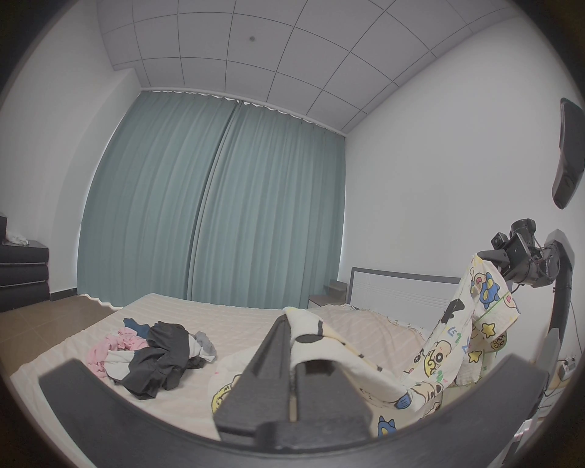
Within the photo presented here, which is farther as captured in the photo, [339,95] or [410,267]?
[339,95]

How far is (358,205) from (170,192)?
214.6cm

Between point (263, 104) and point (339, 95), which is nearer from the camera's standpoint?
point (339, 95)

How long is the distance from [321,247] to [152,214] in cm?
196.3

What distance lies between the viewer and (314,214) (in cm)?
194.7

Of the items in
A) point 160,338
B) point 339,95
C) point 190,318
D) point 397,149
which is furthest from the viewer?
point 339,95

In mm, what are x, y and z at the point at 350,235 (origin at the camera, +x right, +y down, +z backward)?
(747, 17, -1909)

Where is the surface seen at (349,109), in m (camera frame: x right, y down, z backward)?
(0.811, -1.715, -1.744)

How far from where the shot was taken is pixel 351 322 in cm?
100.6

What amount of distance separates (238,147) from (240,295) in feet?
5.509

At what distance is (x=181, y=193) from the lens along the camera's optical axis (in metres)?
1.428

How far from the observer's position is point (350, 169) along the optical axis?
2059 mm

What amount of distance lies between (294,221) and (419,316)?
1.519 metres

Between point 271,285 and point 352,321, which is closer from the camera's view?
point 352,321

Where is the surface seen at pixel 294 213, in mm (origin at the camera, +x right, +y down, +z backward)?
(40, -239, -1844)

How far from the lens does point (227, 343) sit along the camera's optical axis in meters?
0.688

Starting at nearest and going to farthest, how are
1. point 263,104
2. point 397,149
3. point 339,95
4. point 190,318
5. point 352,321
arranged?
1. point 190,318
2. point 352,321
3. point 397,149
4. point 339,95
5. point 263,104

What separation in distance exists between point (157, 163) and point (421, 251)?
8.818ft

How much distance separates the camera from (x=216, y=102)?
1.624 metres

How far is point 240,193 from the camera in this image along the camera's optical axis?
1.648 m

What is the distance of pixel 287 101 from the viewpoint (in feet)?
5.794

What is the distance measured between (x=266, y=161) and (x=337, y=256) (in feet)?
4.905

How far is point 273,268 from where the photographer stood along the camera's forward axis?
1701 mm
